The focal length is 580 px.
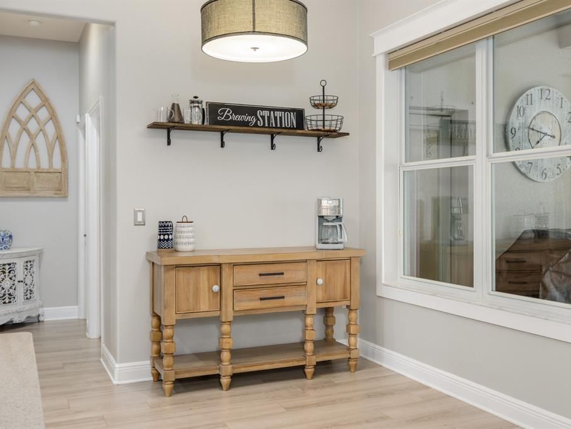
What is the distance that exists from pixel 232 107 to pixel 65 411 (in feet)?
7.17

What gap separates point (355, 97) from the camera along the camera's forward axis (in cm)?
455

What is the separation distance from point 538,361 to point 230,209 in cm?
222

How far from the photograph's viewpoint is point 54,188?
608cm

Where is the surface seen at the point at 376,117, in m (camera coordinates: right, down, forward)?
(0.67, -0.71, 4.29)

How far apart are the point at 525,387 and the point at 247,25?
2287 millimetres

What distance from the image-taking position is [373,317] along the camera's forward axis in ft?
14.3

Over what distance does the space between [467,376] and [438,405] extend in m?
0.25

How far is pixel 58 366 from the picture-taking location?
4.27m

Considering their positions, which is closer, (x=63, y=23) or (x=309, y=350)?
(x=309, y=350)

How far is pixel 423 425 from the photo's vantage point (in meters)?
3.06

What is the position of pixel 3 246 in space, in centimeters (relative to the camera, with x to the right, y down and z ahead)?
(-272, 31, 567)

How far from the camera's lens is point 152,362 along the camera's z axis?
380 centimetres

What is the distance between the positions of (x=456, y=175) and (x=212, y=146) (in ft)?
5.49

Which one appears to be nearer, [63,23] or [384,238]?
[384,238]

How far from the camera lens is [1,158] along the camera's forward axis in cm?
584

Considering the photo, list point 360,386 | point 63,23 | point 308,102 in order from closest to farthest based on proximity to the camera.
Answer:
1. point 360,386
2. point 308,102
3. point 63,23

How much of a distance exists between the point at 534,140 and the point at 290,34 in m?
1.44

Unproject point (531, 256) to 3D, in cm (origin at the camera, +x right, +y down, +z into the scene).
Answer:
(132, 22, 312)

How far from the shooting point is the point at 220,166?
13.6 ft

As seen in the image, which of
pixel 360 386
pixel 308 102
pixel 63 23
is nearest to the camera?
pixel 360 386

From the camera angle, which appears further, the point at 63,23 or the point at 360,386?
the point at 63,23

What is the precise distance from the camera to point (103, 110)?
14.1ft
